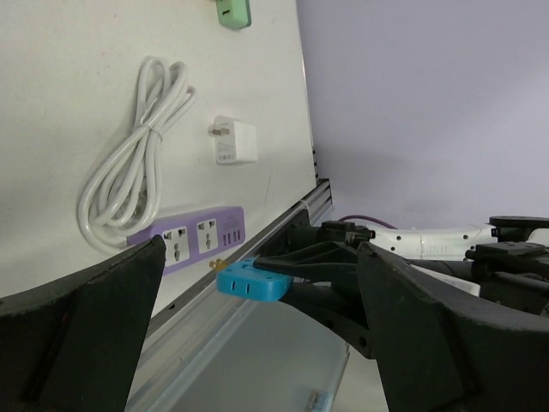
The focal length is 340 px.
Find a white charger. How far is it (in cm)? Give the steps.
Pixel: (235, 136)
Opposite edges: (232, 119), (234, 163)
Span in the image = √((234 - 232)² + (163 - 119)²) = 44 px
Actual span ≈ 5.5 cm
Distance from the camera = focal length · actual span / span in the image = 340 · 5.5 / 44 = 42.5 cm
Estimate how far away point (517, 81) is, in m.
0.626
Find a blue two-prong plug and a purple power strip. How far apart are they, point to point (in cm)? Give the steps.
Blue two-prong plug: at (241, 279), depth ≈ 26.3 cm
Purple power strip: at (195, 236), depth ≈ 35.0 cm
Offset in the image plane ≈ 6.2 cm
Depth offset = 35.0 - 26.3 = 8.7 cm
Distance = √(offset in the image plane² + depth offset²) = √(6.2² + 8.7²) = 10.7 cm
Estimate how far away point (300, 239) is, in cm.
58.4
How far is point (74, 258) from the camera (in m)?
0.264
